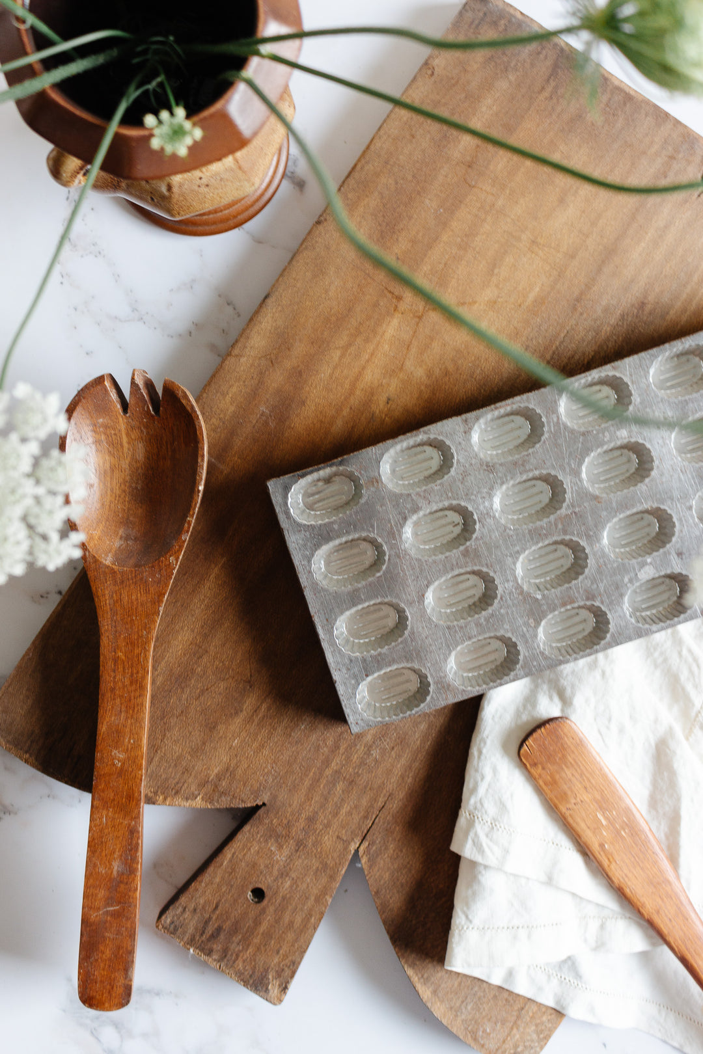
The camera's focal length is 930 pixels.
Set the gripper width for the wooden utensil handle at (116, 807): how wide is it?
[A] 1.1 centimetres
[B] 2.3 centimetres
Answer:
B
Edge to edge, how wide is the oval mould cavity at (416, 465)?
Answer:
2.2 centimetres.
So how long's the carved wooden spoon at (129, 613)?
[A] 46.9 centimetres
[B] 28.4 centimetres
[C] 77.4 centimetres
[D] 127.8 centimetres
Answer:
B
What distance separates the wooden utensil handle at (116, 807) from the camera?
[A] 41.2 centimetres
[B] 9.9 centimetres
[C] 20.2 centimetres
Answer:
A
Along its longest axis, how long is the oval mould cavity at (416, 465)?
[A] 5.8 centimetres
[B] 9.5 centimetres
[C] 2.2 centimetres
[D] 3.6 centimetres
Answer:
D
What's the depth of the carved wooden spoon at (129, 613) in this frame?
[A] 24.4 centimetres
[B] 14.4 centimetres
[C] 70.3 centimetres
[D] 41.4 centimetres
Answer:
D
